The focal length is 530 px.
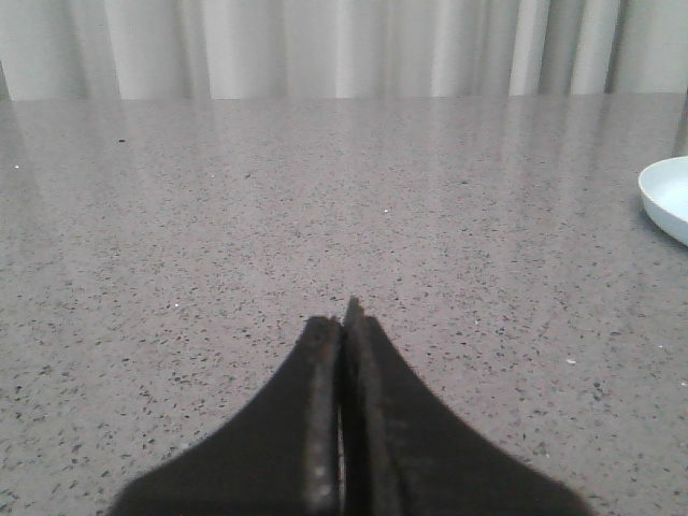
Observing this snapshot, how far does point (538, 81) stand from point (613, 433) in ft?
2.066

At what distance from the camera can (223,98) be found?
2.420ft

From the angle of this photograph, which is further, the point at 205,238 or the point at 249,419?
the point at 205,238

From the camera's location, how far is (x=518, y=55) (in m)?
0.712

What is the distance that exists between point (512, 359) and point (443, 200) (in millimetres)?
180

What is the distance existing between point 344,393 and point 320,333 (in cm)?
1.3

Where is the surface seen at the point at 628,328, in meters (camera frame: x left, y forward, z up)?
(-0.133, 0.249, -0.044)

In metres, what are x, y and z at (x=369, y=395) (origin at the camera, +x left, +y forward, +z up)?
(-0.004, 0.086, -0.026)

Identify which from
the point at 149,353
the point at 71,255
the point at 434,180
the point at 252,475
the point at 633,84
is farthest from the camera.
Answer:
the point at 633,84

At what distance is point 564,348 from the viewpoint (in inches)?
9.31

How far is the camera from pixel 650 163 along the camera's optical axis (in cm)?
45.6

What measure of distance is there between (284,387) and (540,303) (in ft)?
0.701

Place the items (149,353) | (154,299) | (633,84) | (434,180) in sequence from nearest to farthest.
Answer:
(149,353) < (154,299) < (434,180) < (633,84)

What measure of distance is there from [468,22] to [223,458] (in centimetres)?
72.8

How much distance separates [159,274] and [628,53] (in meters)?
0.705

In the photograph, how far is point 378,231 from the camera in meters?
0.348

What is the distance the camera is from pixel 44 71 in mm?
733

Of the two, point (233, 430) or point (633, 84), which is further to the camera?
point (633, 84)

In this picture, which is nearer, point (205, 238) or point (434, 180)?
point (205, 238)

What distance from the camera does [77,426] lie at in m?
0.201

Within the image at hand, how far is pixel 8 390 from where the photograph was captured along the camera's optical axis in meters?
0.220

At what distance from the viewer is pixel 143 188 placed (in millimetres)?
428

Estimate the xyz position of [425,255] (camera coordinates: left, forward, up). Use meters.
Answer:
(-0.048, 0.317, -0.013)
